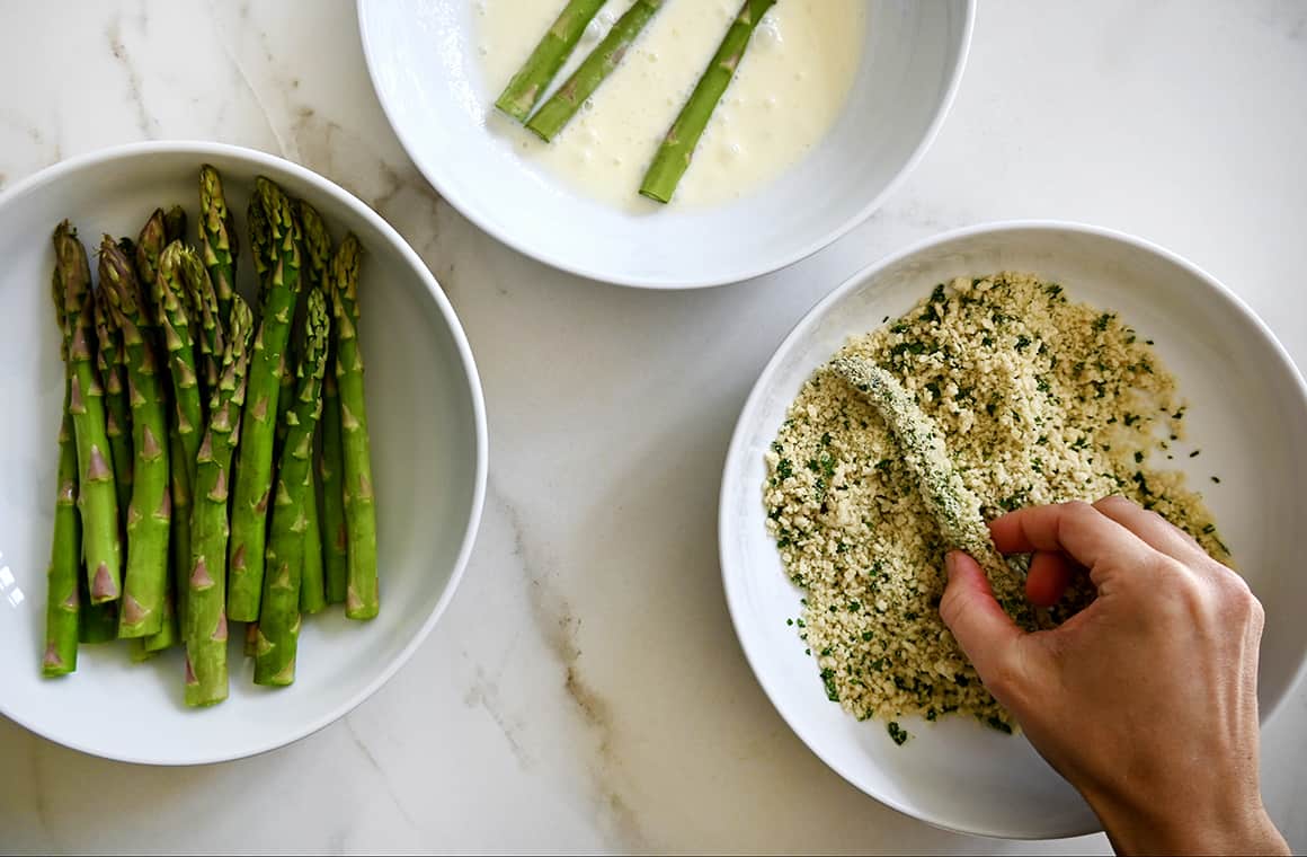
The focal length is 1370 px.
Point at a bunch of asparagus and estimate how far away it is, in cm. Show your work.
Pixel: (211, 440)
Opposite edges: (190, 703), (214, 169)
Size in the image = sqrt((214 - 190)^2 + (703 - 169)^2) = 535 px
Actual size: about 19.7 cm
Depth = focal length * actual size / size in the image = 1370 * 19.7 / 535 = 50.4 cm
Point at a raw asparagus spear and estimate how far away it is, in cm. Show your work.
Pixel: (263, 400)
Opposite edges: (239, 620), (278, 188)
Size in the image = sqrt((278 - 239)^2 + (620 - 188)^2) = 434 px
Actual size: about 15.9 cm
Depth = focal length * actual size / size in the image = 1370 * 15.9 / 434 = 50.2 cm
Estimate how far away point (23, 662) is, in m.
0.506
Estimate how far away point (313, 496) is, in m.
0.524
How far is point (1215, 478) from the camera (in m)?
0.535
